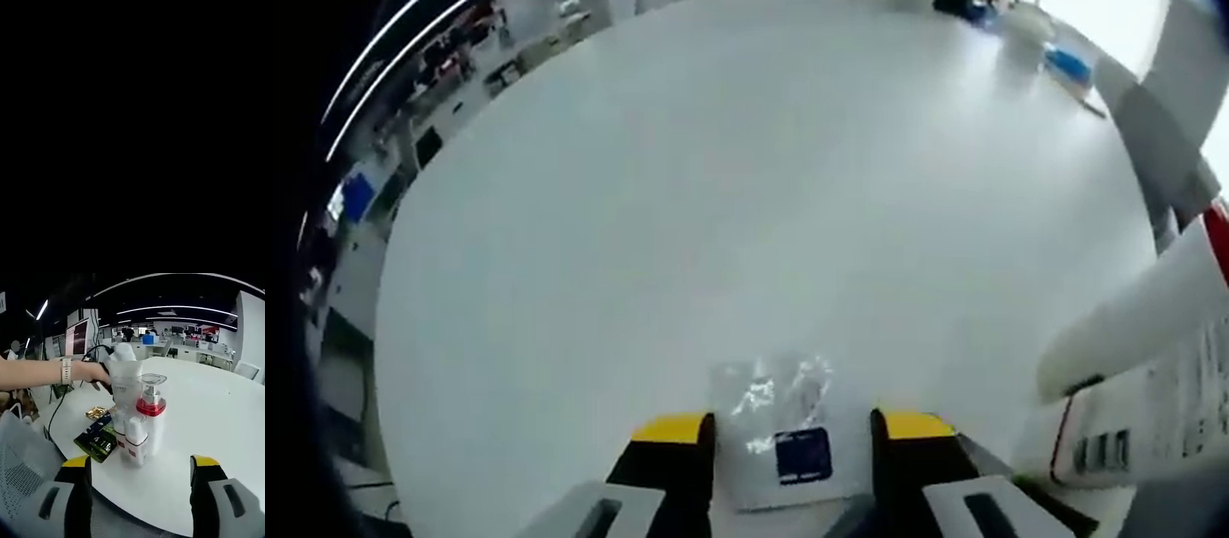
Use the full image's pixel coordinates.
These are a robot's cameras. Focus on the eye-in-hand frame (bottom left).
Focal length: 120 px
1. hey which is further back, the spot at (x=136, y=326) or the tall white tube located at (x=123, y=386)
I'd go with the spot at (x=136, y=326).
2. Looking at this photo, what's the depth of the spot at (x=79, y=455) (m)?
Depth: 0.235 metres.
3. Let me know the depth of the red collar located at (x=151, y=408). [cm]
About 15.8 centimetres.
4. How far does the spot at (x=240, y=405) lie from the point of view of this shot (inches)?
That's 13.3 inches.
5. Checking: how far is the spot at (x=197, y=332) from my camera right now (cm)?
Maybe 340.1 centimetres.
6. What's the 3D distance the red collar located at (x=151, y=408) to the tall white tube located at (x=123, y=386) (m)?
About 0.055 metres.
